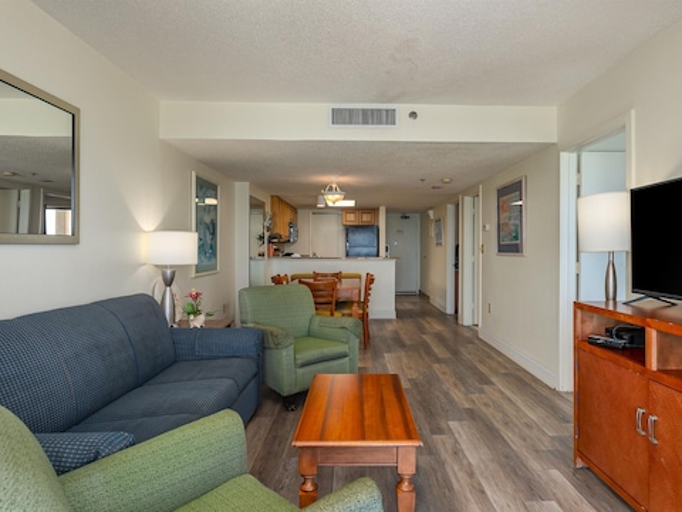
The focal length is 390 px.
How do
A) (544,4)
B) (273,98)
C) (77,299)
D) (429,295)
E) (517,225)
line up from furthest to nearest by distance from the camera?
1. (429,295)
2. (517,225)
3. (273,98)
4. (77,299)
5. (544,4)

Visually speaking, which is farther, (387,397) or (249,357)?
(249,357)

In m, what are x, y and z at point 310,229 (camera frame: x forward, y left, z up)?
(9.60, 0.73, 0.64)

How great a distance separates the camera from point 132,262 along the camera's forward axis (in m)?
2.95

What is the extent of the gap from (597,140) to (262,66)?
2.50 m

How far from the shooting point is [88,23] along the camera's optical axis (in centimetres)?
226

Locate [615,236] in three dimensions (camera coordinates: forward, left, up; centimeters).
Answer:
(208, -150, 10)

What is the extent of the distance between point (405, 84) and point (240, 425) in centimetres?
263

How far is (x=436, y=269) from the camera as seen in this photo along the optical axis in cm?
828

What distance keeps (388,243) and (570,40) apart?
815 cm

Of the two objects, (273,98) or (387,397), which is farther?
(273,98)

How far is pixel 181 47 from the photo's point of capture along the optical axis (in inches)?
98.4

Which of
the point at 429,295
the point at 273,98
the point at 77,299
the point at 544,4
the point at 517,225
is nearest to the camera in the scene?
the point at 544,4

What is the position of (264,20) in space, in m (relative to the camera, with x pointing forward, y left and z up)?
(2.17, 0.41, 1.29)

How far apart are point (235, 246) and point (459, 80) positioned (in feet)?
12.1

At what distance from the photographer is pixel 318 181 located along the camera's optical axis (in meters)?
5.54

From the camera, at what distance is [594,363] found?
1.98 m

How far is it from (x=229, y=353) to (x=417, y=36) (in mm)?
2330

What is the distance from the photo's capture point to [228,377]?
90.3 inches

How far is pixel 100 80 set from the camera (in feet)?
8.56

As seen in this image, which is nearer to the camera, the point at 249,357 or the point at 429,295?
the point at 249,357

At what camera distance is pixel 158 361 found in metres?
2.44

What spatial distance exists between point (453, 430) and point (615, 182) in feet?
8.12
